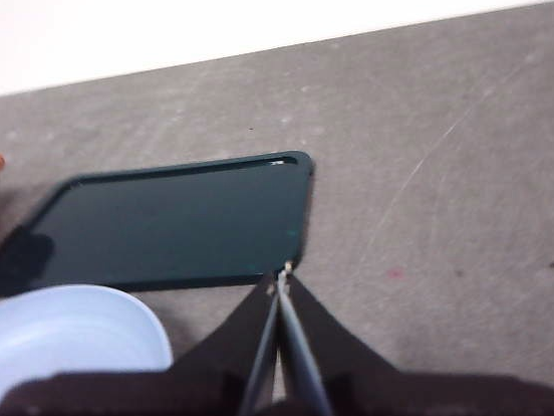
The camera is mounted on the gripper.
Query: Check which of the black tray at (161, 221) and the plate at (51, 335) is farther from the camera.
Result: the black tray
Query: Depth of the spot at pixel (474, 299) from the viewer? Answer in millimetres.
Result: 258 mm
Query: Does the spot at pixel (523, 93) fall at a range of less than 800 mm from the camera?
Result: yes
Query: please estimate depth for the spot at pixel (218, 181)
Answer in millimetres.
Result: 414 mm
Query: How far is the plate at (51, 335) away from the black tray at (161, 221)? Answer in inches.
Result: 4.6 in
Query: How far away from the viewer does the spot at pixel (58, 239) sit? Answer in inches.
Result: 15.4 in
